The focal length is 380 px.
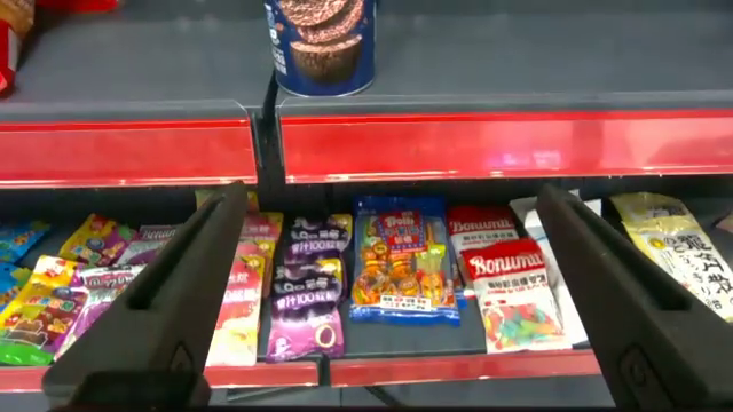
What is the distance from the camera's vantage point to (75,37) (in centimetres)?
29.3

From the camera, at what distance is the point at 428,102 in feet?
0.720

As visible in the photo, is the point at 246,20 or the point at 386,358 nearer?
the point at 246,20

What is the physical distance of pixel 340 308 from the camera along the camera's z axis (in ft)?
1.861

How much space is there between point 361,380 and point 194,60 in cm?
44.8

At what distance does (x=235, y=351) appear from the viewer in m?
0.518

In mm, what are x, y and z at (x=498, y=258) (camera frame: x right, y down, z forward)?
(205, 69, 587)

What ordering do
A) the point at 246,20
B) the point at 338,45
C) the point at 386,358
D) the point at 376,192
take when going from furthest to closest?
the point at 376,192 → the point at 386,358 → the point at 246,20 → the point at 338,45

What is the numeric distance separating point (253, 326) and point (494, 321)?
0.349 metres

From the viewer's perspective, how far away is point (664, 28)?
1.014 feet

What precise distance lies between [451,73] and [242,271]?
446 mm

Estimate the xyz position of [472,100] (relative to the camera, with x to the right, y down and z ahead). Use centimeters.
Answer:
(6.2, -6.7, 22.0)

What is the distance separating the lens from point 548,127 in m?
0.222

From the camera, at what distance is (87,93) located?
23.4cm

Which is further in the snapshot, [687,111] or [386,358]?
[386,358]

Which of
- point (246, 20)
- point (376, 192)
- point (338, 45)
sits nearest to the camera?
point (338, 45)

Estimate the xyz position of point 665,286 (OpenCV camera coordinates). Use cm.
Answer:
(6.7, 1.6, 8.3)

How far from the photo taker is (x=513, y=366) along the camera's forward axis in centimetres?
53.6

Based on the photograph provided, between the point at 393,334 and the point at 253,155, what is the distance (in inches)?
15.58

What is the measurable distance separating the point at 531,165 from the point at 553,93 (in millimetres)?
44

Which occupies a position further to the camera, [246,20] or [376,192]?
[376,192]

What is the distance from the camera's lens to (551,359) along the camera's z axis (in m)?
0.538

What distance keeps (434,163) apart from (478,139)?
0.029 metres
